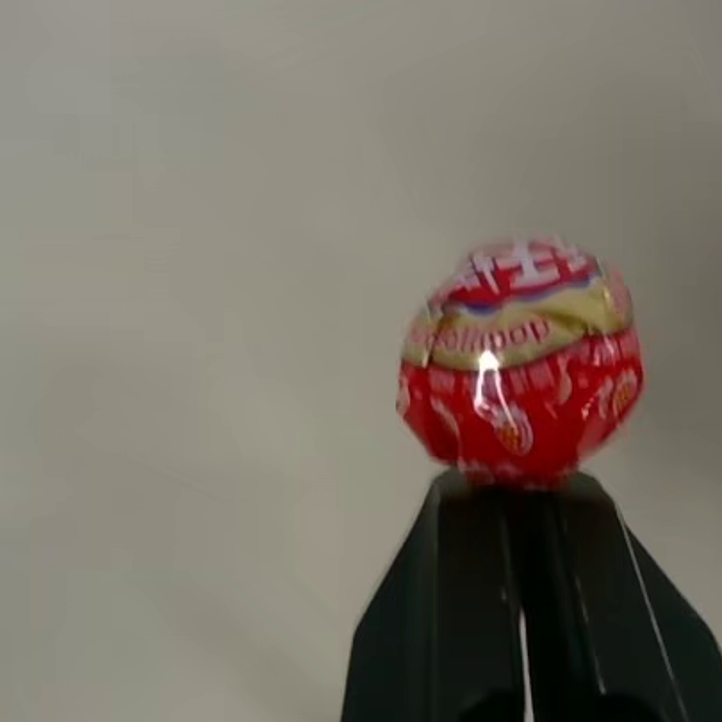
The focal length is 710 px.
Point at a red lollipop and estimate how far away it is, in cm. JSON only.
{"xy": [521, 361], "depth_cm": 7.7}
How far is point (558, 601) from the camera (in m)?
0.068
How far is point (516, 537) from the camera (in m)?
0.077
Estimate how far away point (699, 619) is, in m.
0.067
